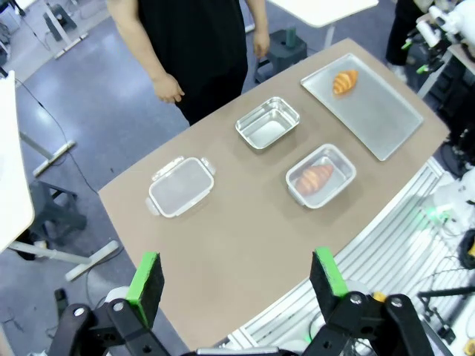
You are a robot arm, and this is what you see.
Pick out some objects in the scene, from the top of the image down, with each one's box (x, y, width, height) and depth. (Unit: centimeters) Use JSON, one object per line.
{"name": "gray plastic stool", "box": [43, 4, 34, 38], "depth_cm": 230.9}
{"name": "gray plastic stool", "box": [255, 29, 52, 54], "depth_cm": 161.6}
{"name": "silver metal tray", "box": [301, 53, 122, 108], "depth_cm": 86.4}
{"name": "croissant", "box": [333, 70, 25, 25], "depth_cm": 86.5}
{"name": "white table", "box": [0, 71, 119, 209], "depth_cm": 80.8}
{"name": "silver metal container", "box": [235, 97, 65, 54], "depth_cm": 87.6}
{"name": "silver metal container", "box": [286, 144, 70, 65], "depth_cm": 76.8}
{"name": "clear plastic container", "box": [145, 156, 70, 62], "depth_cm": 80.4}
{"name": "white table", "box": [226, 157, 249, 199], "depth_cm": 81.3}
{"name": "croissant", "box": [295, 165, 39, 31], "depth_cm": 75.4}
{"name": "gray plastic stool", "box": [30, 181, 57, 60], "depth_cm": 132.4}

